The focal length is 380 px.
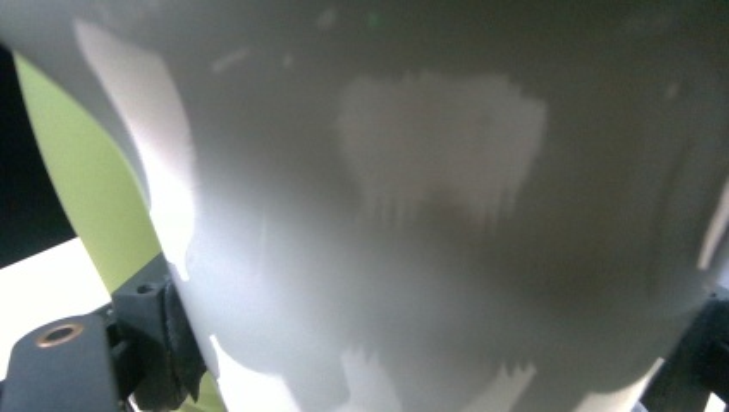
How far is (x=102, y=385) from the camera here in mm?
55

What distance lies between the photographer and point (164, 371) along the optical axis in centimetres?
7.0

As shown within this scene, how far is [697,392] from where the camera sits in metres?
0.067

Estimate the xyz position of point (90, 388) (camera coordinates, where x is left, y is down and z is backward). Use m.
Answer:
(0.040, 0.027, -0.054)

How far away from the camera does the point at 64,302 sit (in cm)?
33.7

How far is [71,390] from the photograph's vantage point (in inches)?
2.12

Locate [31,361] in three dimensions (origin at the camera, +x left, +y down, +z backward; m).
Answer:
(0.052, 0.025, -0.059)

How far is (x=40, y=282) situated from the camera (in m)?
0.361

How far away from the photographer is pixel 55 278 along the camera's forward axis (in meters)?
0.365

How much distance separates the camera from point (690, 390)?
6.8cm

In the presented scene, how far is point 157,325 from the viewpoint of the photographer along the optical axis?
6.9 centimetres
